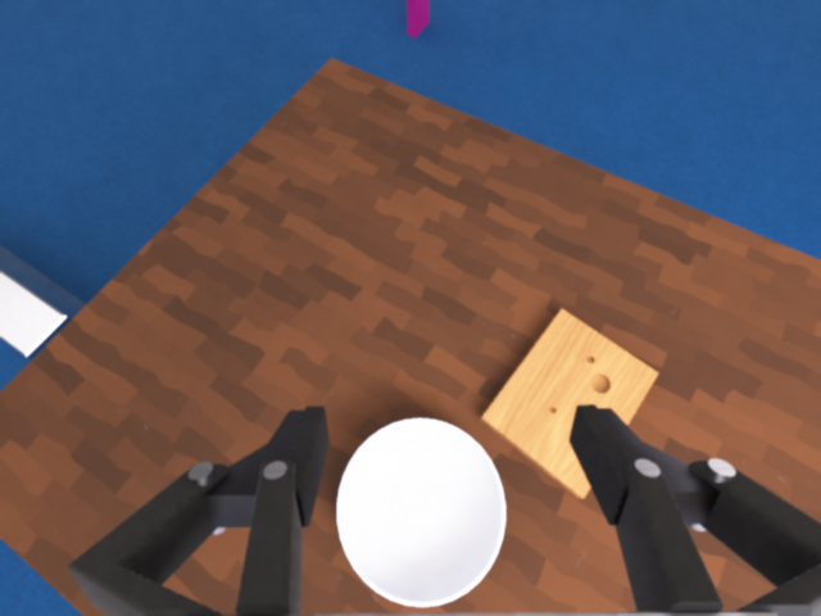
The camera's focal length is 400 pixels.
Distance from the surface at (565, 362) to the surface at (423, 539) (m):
0.26
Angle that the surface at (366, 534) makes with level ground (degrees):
40
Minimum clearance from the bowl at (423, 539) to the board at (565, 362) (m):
0.04
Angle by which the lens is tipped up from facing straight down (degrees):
23
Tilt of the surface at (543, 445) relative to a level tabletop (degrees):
0
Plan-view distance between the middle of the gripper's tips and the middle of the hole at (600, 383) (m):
0.23
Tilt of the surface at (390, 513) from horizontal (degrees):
2
